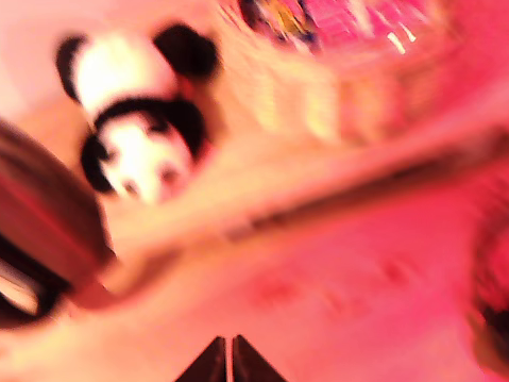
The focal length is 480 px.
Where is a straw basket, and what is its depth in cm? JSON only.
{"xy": [361, 96], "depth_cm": 33.1}
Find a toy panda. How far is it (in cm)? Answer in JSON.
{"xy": [142, 145], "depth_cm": 39.5}
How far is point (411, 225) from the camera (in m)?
0.523
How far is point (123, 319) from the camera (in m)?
0.551
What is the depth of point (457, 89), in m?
0.417
